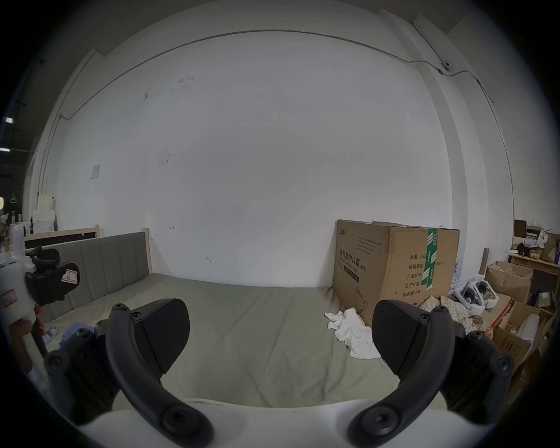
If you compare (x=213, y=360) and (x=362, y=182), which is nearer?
(x=213, y=360)

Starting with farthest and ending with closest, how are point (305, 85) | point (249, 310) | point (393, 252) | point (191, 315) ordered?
point (305, 85)
point (249, 310)
point (191, 315)
point (393, 252)

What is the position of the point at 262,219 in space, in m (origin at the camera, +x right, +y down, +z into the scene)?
(-0.122, -0.033, 1.134)

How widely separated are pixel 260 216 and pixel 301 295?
595mm

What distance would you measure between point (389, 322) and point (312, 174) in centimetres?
113.7

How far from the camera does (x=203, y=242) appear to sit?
1142 mm

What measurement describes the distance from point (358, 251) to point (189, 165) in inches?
50.89

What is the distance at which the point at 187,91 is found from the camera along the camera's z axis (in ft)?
3.496

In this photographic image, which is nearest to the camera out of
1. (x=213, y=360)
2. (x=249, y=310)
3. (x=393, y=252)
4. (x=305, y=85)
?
(x=213, y=360)

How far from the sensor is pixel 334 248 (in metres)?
1.148

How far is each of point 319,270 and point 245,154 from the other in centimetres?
99.5

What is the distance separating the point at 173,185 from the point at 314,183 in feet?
3.558

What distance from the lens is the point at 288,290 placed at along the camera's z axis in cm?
108.8

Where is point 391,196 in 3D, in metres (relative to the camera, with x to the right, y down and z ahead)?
(0.890, -0.227, 1.119)

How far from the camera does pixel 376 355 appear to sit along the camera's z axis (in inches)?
16.54

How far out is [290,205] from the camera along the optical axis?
112.9cm

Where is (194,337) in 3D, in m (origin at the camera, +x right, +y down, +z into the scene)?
(-0.350, 0.463, 0.524)

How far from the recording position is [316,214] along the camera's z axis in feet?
3.718

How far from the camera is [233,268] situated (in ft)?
3.774

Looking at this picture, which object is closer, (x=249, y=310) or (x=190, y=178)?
(x=249, y=310)

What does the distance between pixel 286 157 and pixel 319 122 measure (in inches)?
15.51

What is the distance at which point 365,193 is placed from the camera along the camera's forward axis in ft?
3.677

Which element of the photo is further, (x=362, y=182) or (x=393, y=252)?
(x=362, y=182)
